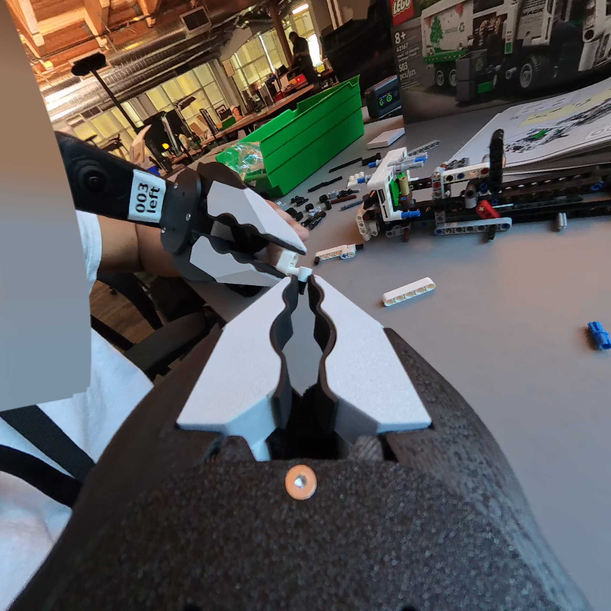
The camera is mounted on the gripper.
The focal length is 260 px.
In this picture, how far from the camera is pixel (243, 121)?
330.6 centimetres
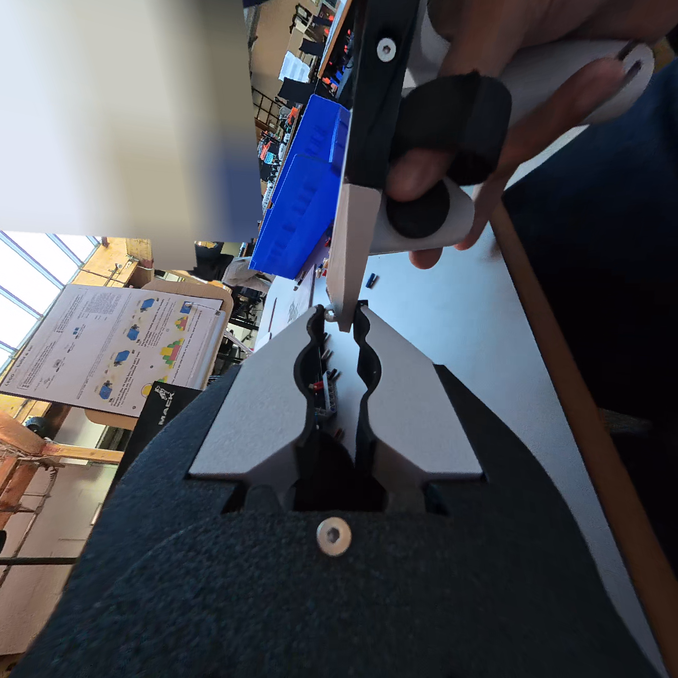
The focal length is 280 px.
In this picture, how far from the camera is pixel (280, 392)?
8.5 centimetres
